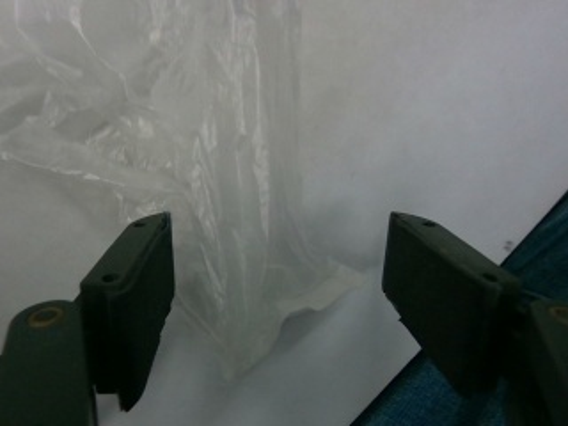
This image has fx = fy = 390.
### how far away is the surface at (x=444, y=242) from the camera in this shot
8.4 cm

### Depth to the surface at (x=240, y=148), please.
11.8 cm

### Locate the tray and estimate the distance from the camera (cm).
I can't tell, because I don't see any tray.

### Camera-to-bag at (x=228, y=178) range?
11.8 cm

